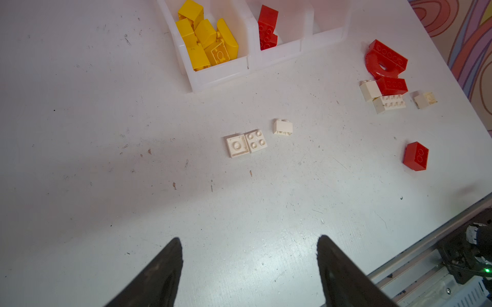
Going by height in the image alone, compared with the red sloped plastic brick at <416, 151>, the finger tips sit lower.
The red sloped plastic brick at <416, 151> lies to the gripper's right.
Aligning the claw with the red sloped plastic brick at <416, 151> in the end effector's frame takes 35.6 cm right and 7.6 cm down.
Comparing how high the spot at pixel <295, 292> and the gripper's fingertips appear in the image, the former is lower.
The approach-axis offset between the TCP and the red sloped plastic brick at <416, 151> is 25.4 cm.
